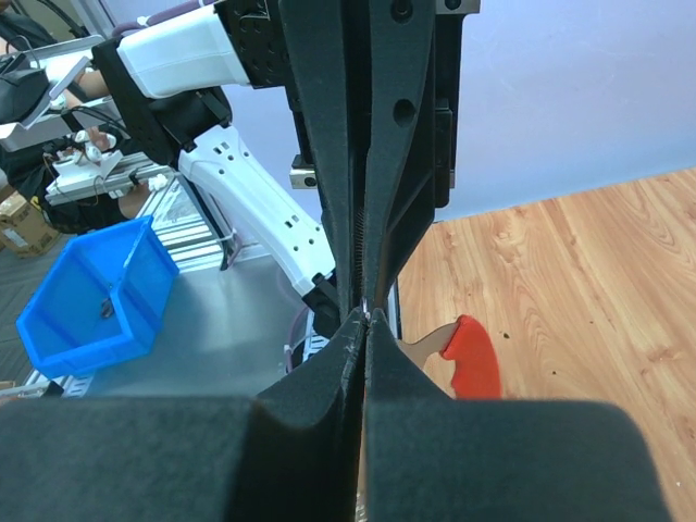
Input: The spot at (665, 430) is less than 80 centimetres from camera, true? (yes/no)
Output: Yes
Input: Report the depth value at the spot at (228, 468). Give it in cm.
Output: 3.2 centimetres
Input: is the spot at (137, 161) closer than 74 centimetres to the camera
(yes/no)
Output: No
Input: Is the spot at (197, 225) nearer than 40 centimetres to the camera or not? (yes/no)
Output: No
